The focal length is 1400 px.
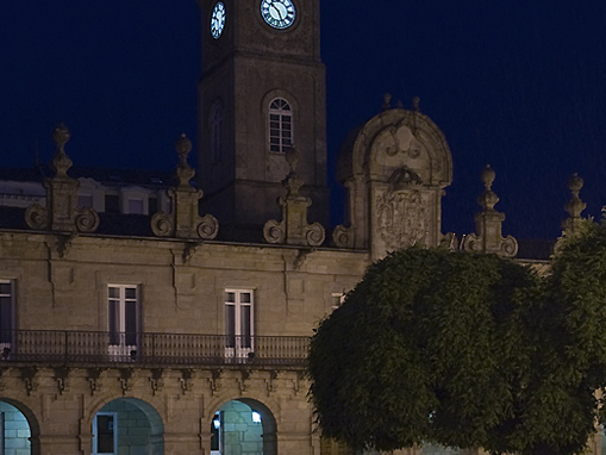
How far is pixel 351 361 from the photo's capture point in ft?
72.0

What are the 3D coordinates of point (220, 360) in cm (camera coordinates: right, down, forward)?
(-249, 403, 4267)

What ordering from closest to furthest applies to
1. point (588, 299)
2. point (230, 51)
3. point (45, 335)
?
1. point (588, 299)
2. point (45, 335)
3. point (230, 51)

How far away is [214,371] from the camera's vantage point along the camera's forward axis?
42.4 m

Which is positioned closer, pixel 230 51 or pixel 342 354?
pixel 342 354

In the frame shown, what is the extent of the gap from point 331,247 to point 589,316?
83.4ft

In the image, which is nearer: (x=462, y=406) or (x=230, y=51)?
(x=462, y=406)

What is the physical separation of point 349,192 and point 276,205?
436 centimetres

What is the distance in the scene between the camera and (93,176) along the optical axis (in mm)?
67280

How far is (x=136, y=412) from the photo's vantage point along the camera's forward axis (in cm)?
4443

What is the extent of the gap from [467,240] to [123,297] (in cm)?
1187

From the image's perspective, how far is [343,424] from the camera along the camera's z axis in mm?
21969

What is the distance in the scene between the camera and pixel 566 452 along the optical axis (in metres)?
21.1

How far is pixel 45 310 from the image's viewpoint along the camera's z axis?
4134cm

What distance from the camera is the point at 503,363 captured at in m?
20.6

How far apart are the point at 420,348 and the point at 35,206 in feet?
72.7

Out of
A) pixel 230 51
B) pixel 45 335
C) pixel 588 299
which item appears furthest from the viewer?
pixel 230 51

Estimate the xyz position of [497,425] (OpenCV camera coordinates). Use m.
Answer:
(2.91, 2.98, 20.91)

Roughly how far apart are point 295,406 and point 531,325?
23.6 meters

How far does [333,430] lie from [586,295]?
484cm

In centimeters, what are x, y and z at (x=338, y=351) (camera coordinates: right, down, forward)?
(57, 200, 2250)

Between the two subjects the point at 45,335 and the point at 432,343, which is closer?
the point at 432,343

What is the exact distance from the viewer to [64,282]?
41659mm
